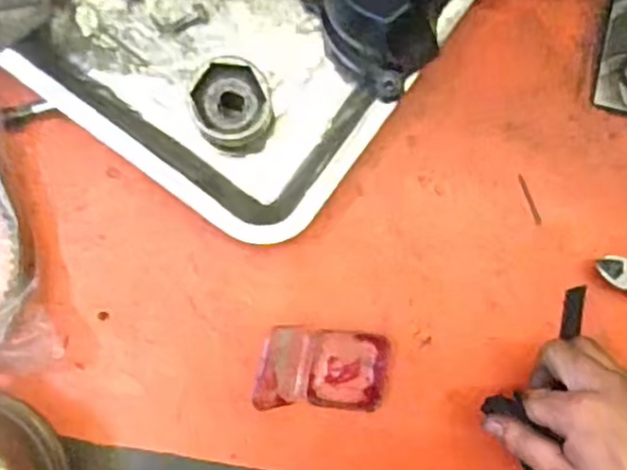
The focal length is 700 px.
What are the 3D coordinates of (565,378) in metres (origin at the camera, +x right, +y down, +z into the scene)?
(0.157, 0.090, 0.417)

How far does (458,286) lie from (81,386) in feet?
0.875

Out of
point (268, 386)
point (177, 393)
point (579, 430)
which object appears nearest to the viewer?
point (579, 430)

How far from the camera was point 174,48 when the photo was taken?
0.496 metres

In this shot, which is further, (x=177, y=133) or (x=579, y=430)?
(x=177, y=133)

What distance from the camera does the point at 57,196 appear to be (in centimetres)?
48.3

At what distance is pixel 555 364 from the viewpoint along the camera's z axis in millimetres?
421

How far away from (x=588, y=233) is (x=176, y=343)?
30.7 cm

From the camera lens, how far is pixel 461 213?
498 millimetres

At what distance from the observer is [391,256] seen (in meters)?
0.492

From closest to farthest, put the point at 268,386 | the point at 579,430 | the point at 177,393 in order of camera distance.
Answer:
the point at 579,430 → the point at 268,386 → the point at 177,393

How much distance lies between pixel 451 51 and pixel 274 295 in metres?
0.214

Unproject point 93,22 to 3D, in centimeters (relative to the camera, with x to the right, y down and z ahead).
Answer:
(-14.5, -14.0, 49.2)

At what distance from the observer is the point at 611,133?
0.504 metres

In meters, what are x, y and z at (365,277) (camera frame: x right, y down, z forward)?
(0.038, 0.031, 0.490)

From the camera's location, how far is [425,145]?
501 millimetres

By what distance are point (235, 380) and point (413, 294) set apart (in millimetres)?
138

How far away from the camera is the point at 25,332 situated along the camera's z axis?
1.456 ft

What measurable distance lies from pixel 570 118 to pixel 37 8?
36.2cm

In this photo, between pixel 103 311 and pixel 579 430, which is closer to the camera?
pixel 579 430

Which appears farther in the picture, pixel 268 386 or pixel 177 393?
pixel 177 393

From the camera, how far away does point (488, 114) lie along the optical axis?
0.501m

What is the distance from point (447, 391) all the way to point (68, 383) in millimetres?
258
